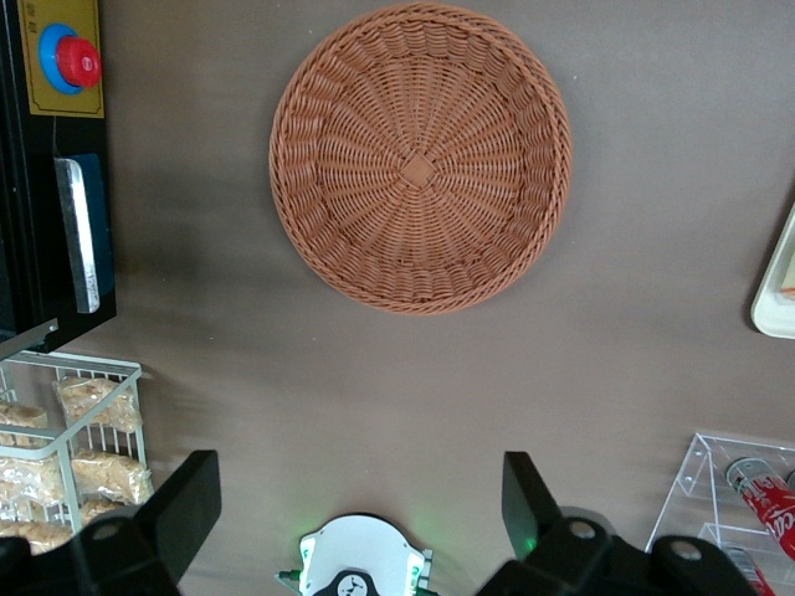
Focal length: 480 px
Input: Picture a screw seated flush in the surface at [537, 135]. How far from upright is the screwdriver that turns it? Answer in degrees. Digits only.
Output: 59
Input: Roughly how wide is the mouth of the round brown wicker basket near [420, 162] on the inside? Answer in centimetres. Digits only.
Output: 27.4
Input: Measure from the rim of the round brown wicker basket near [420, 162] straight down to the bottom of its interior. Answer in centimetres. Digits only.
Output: 4.4
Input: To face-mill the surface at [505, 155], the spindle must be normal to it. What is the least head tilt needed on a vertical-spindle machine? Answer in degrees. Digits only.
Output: 2
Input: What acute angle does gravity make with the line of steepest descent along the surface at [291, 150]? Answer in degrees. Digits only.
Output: 34
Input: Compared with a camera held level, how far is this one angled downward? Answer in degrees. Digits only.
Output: 68
